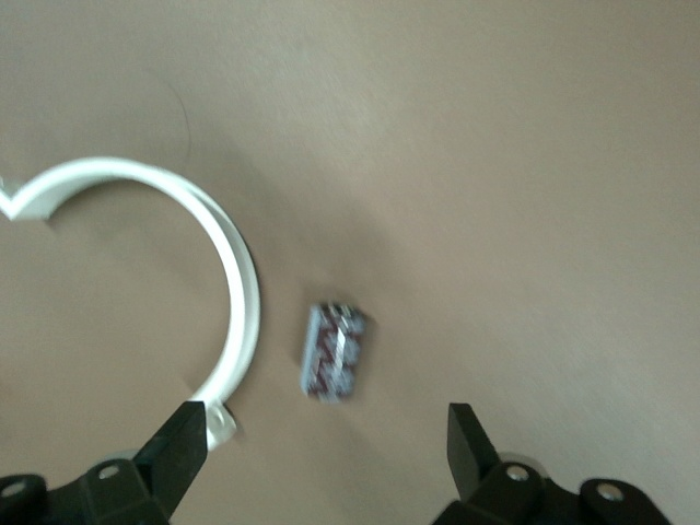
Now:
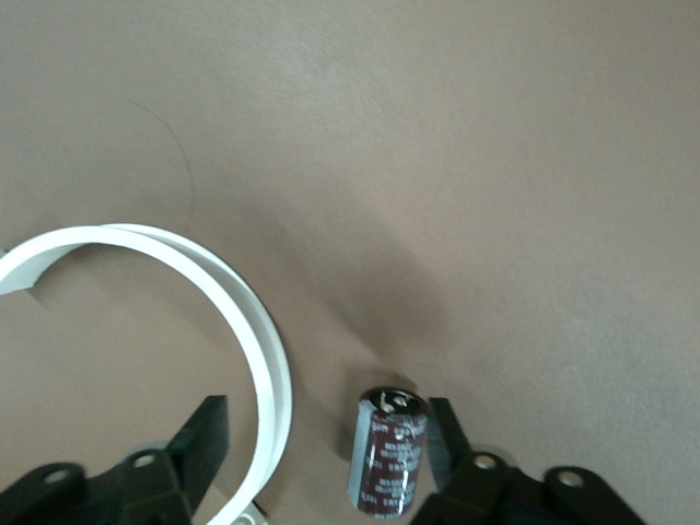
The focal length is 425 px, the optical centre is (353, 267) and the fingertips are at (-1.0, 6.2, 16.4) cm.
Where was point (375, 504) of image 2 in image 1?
[321, 389]
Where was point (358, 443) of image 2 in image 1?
[308, 340]
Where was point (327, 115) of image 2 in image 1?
[301, 86]
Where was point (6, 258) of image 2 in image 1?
[28, 186]
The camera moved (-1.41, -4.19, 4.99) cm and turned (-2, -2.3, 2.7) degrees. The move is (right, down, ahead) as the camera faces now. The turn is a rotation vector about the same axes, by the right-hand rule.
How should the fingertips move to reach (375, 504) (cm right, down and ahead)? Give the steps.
Match in image 1: (321, 389)
Lens distortion: small
With the camera's turn undone = (321, 389) rotated by (2, 2.3, -2.7) degrees = (344, 374)
Parallax in y = 374 - 504 = -130 px
Pixels from centre = 374 - 267 = 107 px
Depth = (focal length × move down - pixels from centre × move ahead) / parallax = (425 × (-4.19) - 107 × 4.99) / (-130) = (-1780.75 - 533.93) / (-130) = -2314.68 / (-130) = 17.8 cm
Right of the camera = (x - centre x) × depth / focal length = (375 - 353) × 17.8 / 425 = 0.9 cm
Down from the camera = (y - centre y) × depth / focal length = (504 - 267) × 17.8 / 425 = 9.9 cm
From the fingertips = (right, down, depth) - fingertips = (0.9, 9.9, 17.8) - (-1.0, 6.2, 16.4) = (1.9, 3.7, 1.4) cm
If I closed now, would that point be between the fingertips? no
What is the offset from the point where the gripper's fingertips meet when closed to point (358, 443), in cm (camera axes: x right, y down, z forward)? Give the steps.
Match in image 1: (308, 340)
Lens distortion: small
With the camera's turn undone = (308, 340) rotated by (2, 2.3, -2.7) degrees = (328, 326)
Parallax in y = 326 - 443 = -117 px
Pixels from centre = 326 - 267 = 59 px
Depth = (focal length × move down - pixels from centre × move ahead) / parallax = (425 × (-4.19) - 59 × 4.99) / (-117) = (-1780.75 - 294.41) / (-117) = -2075.16 / (-117) = 17.7 cm
Right of the camera = (x - centre x) × depth / focal length = (358 - 353) × 17.7 / 425 = 0.2 cm
Down from the camera = (y - centre y) × depth / focal length = (443 - 267) × 17.7 / 425 = 7.3 cm
From the fingertips = (right, down, depth) - fingertips = (0.2, 7.3, 17.7) - (-1.0, 6.2, 16.4) = (1.2, 1.1, 1.3) cm
If I closed now, would that point be between the fingertips? maybe
